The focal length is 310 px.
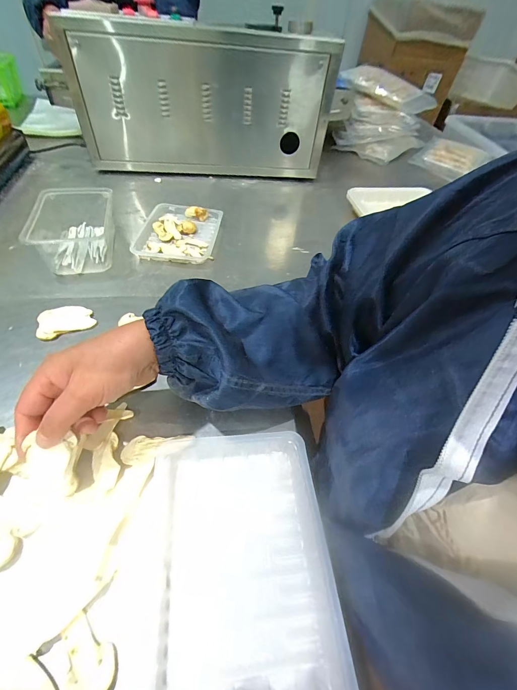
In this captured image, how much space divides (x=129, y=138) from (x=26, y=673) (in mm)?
835

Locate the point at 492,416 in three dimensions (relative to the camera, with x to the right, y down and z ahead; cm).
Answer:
(11.0, 3.4, 14.5)

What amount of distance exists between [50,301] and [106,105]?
0.468 meters

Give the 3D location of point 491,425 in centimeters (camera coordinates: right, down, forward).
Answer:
(11.0, 3.8, 14.5)

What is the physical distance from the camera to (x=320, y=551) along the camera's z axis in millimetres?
259

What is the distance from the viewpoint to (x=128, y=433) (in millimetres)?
324

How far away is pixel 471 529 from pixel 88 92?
870 millimetres

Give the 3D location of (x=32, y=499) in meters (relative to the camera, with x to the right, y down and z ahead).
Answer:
(-0.202, 0.137, 0.275)

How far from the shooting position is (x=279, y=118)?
686 millimetres

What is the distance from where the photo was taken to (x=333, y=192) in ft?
2.551

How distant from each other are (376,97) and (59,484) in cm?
114.0

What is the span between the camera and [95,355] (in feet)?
0.813

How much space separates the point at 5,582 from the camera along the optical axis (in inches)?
9.53

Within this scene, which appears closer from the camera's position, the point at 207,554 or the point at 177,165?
the point at 207,554

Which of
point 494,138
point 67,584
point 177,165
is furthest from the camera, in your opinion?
point 494,138

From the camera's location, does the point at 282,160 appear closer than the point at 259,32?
No

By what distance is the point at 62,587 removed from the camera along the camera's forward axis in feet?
0.794

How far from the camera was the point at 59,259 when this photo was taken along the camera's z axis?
1.624ft

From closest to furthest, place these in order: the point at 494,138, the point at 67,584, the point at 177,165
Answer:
the point at 67,584 → the point at 177,165 → the point at 494,138

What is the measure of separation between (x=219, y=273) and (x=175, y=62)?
1.455 feet

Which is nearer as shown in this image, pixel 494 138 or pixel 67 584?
pixel 67 584

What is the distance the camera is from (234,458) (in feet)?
1.044

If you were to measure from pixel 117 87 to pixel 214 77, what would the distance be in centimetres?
19.3
